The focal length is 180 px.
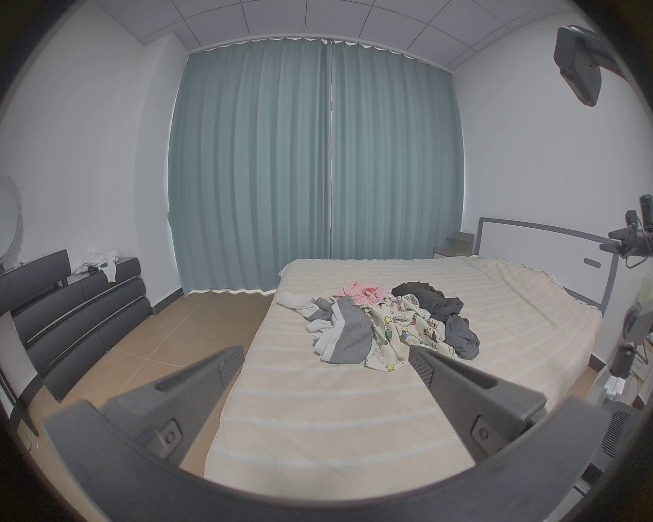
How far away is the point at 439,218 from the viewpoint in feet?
6.019

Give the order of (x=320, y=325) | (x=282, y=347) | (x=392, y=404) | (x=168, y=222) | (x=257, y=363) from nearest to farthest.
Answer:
(x=392, y=404), (x=257, y=363), (x=282, y=347), (x=320, y=325), (x=168, y=222)

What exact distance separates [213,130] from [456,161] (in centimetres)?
272.2

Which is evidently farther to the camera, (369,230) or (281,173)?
(369,230)

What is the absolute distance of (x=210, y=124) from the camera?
4.189ft

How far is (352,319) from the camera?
1.580ft

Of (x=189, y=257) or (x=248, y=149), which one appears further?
(x=189, y=257)

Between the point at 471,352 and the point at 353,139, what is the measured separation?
1.838 meters

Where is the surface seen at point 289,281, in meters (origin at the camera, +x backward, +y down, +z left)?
(-1.006, 0.121, 0.212)

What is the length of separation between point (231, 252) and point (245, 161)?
3.036ft

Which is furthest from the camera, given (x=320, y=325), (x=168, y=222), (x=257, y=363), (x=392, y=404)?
(x=168, y=222)

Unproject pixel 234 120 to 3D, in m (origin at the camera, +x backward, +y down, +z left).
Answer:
(-1.314, -1.376, 0.893)

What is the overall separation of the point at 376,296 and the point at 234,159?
1728 millimetres

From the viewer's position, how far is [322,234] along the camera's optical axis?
1.689m

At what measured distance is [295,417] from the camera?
0.893ft

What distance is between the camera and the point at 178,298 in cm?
156.6

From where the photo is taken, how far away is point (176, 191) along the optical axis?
139.1 cm

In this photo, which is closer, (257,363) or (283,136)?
(257,363)

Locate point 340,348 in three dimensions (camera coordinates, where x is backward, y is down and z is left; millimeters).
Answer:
(-437, 233, -38)

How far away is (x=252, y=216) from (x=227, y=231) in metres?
0.308

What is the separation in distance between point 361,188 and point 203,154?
1618mm

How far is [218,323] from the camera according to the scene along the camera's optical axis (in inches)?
48.56

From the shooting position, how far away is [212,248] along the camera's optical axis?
5.408 feet
